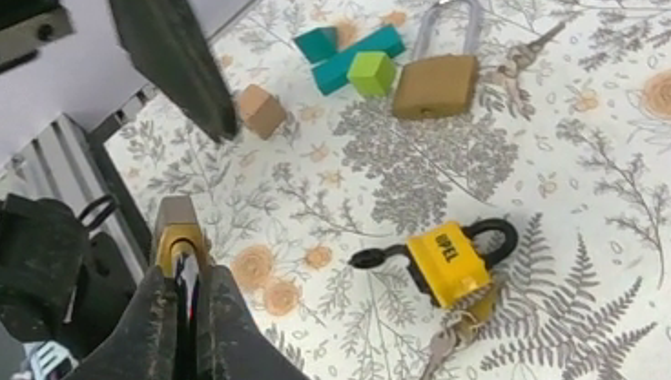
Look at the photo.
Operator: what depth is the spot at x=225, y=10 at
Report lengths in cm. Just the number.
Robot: 84.9
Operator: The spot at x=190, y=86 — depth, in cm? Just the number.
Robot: 20.6
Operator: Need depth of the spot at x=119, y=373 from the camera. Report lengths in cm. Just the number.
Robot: 8.9
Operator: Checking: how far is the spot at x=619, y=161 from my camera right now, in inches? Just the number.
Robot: 20.3
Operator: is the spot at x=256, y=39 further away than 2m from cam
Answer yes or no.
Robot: no
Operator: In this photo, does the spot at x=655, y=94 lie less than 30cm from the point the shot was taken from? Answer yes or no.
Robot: no
